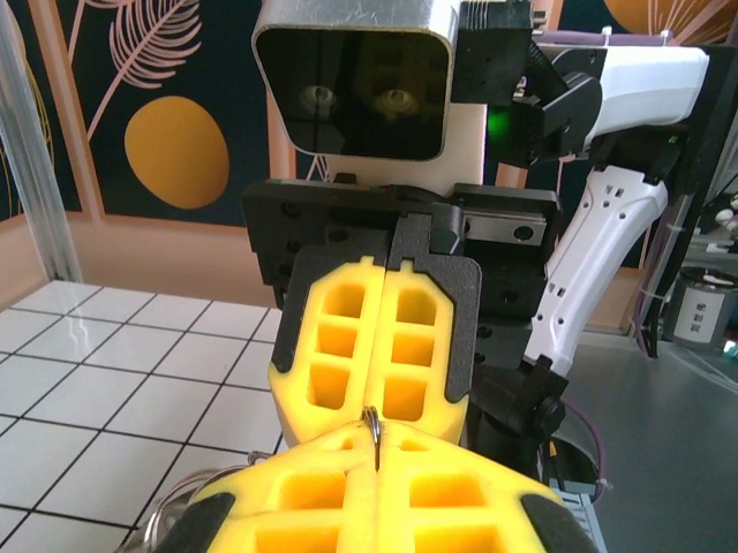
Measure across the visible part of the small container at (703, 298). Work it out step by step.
Actual size ≈ 12.3 cm
Edges: (688, 346), (712, 269)
Size in the image = sqrt((712 - 688)^2 + (346 - 269)^2) = 81 px
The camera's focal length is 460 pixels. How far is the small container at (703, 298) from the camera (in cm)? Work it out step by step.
Distance = focal length * actual size / size in the image = 460 * 12.3 / 81 = 69.9 cm
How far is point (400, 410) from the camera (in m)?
0.116
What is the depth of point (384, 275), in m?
0.128
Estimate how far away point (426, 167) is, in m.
0.148
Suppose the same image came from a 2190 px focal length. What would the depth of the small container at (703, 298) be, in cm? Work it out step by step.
Distance = focal length * actual size / size in the image = 2190 * 12.3 / 81 = 332.6 cm
